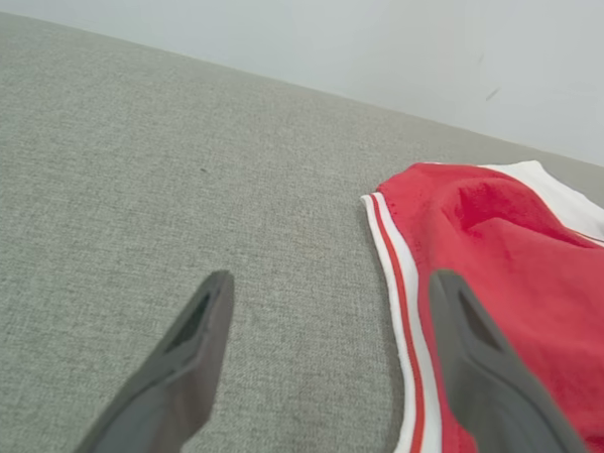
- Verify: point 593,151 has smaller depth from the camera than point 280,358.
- No
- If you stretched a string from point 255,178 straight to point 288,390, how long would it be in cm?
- 12.1 cm
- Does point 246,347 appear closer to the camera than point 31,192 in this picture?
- Yes
